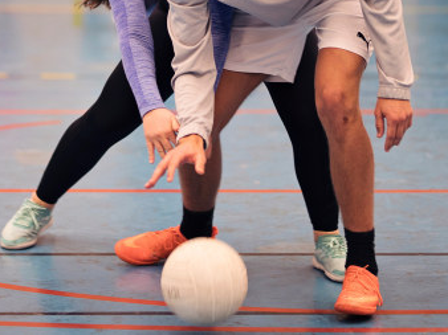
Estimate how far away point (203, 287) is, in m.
3.283
